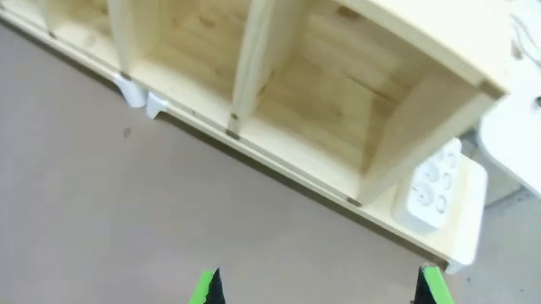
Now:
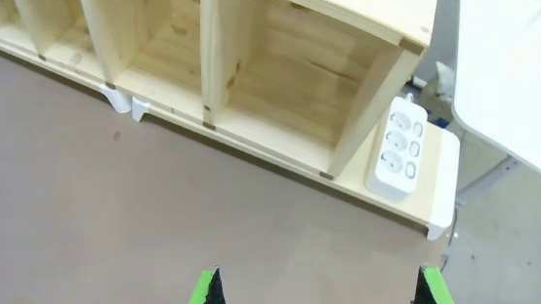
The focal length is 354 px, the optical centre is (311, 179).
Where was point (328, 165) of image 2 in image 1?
[357, 191]
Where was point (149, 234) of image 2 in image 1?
[156, 246]
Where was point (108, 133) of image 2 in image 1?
[118, 128]
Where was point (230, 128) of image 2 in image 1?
[256, 139]
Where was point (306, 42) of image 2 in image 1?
[345, 53]
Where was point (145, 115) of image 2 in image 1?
[160, 113]
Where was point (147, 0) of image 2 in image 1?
out of view
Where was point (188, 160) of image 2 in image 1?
[204, 167]
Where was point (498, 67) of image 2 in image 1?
[524, 97]
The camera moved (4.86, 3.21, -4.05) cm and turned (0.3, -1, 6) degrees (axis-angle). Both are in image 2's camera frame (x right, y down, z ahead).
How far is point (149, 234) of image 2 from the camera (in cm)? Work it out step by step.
In image 1: (156, 246)
Lens distortion: too large to triangulate
Estimated depth ≈ 47.9 cm
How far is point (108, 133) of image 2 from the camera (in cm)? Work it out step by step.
In image 1: (118, 128)
Lens distortion: too large to triangulate
Estimated depth ≈ 52.5 cm
